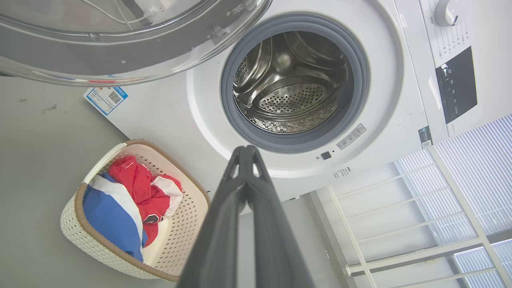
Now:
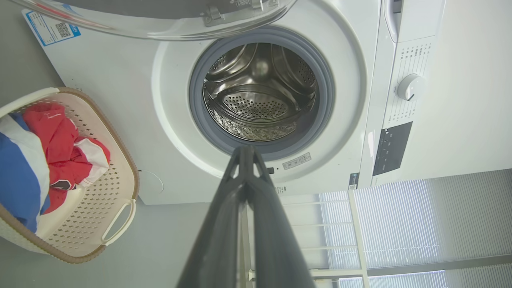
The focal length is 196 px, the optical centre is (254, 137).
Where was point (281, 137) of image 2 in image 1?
[324, 119]
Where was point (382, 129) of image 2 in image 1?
[436, 68]
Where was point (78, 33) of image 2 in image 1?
[126, 95]
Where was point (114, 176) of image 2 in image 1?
[189, 201]
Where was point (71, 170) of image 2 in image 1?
[155, 205]
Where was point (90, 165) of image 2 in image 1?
[168, 197]
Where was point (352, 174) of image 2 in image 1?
[420, 130]
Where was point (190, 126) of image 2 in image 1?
[236, 138]
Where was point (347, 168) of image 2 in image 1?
[412, 125]
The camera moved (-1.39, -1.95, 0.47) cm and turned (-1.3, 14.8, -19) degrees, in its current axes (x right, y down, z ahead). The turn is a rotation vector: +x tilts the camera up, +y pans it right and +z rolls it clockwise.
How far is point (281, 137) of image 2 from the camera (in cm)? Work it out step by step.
In image 1: (324, 119)
Lens distortion: small
Corrected for the turn = (324, 119) rotated by (1.3, -14.8, 19) degrees = (274, 130)
Disparity in x = 274 − 281 = -7 px, too small to triangulate
Depth by eye ≈ 52.1 cm
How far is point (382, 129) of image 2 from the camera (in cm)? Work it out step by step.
In image 1: (436, 68)
Lens distortion: too large to triangulate
Depth by eye ≈ 46.8 cm
